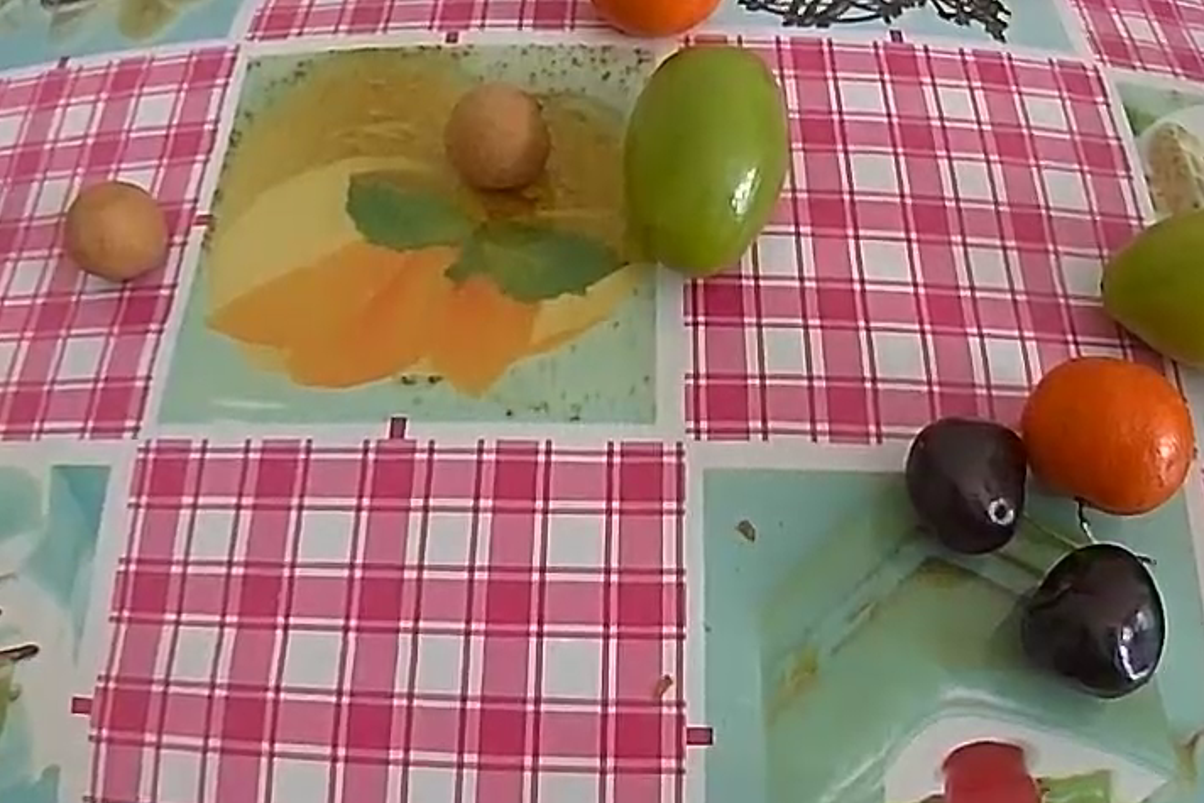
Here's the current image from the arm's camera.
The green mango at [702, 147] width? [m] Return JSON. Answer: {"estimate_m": 0.036}
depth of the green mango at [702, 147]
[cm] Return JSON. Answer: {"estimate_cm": 21.2}
